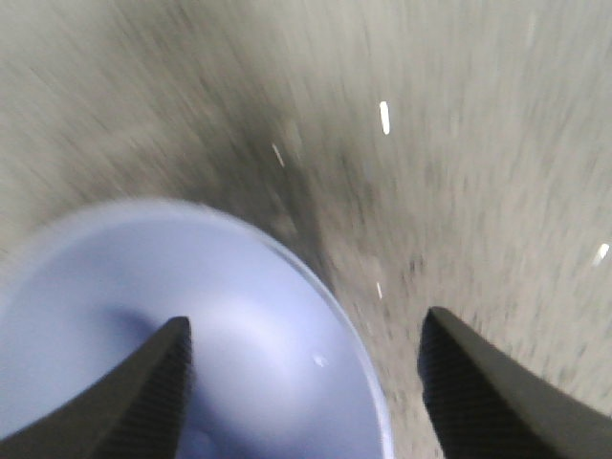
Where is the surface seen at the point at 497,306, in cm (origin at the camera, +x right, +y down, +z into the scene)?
(7.9, 3.6, 19.8)

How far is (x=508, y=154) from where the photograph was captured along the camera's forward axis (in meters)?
0.204

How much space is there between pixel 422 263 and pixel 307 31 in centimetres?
12.1

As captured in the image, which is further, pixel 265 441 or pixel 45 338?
pixel 265 441

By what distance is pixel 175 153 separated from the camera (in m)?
0.229

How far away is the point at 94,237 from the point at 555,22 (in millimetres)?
210

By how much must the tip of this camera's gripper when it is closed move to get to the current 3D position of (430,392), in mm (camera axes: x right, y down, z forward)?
(27, 8, -8)

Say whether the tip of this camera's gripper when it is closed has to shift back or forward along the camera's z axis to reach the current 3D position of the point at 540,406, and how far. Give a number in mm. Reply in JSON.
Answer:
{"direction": "back", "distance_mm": 45}

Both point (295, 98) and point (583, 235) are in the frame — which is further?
point (295, 98)

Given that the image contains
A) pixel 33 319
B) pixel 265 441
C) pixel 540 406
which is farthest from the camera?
pixel 265 441

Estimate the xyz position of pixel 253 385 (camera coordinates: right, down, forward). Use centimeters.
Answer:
(-2.5, 7.3, 20.7)

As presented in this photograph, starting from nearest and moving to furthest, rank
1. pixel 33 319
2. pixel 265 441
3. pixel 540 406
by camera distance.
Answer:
pixel 540 406, pixel 33 319, pixel 265 441

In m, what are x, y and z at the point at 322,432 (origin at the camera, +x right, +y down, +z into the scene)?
(0.005, 0.085, 0.187)

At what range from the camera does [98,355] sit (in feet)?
0.650

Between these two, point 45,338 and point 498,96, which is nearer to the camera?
point 45,338

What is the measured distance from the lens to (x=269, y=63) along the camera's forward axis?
0.740 ft

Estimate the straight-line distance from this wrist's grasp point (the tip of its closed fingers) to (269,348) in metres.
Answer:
0.092

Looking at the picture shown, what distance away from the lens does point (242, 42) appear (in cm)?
22.9

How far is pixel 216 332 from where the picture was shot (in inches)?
8.27

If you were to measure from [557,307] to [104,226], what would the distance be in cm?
18.2

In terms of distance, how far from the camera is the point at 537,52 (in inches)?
8.08

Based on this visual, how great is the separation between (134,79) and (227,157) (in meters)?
0.064

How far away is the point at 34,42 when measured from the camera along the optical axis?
0.250 metres

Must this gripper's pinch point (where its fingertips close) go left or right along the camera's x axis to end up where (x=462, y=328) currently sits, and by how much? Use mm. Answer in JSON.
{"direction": "right", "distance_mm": 32}

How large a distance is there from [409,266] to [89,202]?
0.523 ft

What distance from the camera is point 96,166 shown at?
0.236 m

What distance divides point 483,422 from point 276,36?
7.68 inches
